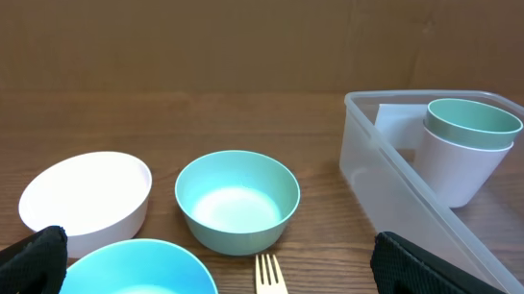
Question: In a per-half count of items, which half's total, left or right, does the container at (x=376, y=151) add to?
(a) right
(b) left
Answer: a

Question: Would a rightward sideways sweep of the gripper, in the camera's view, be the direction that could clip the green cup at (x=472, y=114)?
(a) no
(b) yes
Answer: b

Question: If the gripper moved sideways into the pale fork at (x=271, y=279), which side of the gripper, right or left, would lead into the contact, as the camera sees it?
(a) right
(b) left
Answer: a

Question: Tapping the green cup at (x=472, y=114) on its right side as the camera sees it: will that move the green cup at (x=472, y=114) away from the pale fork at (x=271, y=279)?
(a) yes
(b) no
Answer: b

